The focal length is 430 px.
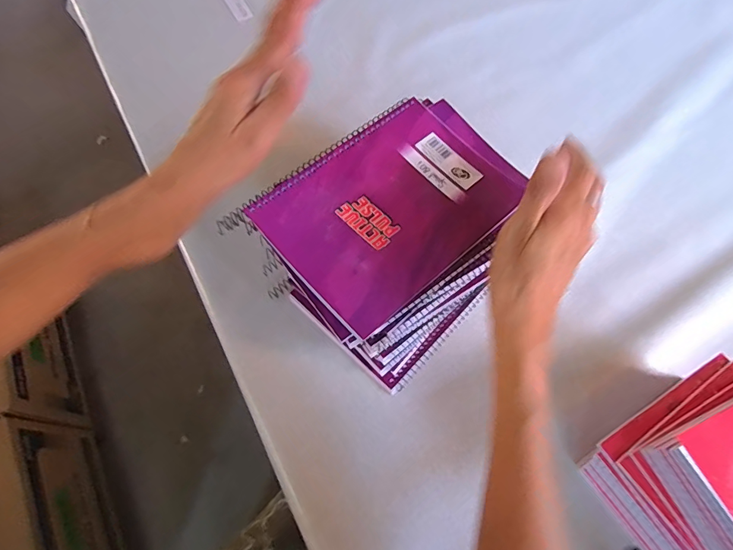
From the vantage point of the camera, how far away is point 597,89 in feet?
1.935

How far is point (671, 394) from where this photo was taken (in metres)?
0.370

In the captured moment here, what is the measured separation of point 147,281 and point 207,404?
17.01 inches

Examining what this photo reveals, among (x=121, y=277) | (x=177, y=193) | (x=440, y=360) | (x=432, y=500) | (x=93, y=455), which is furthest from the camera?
(x=121, y=277)

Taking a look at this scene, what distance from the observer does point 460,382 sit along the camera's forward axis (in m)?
0.422

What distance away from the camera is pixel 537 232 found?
0.272 meters

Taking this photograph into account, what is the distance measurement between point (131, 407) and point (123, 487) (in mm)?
216

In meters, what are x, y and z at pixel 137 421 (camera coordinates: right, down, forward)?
(-0.673, 0.431, 1.261)

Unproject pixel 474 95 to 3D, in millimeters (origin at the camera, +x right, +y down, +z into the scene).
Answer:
(150, -248, 592)

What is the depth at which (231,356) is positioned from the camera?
0.441 metres

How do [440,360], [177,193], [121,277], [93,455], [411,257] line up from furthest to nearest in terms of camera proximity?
1. [121,277]
2. [93,455]
3. [440,360]
4. [411,257]
5. [177,193]

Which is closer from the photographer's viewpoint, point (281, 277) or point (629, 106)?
point (281, 277)

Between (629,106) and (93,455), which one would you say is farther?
(93,455)

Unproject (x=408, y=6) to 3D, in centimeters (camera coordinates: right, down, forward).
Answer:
(6.4, -41.0, 65.3)

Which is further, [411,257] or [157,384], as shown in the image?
[157,384]

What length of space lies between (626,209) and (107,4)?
88.6 centimetres

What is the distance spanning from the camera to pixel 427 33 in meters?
0.635

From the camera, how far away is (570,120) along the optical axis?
570 millimetres

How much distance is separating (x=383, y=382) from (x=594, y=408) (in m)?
0.208

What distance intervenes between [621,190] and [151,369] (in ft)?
4.305

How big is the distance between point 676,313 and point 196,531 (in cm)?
118.9

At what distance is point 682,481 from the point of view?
31.1cm

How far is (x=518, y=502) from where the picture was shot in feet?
0.843
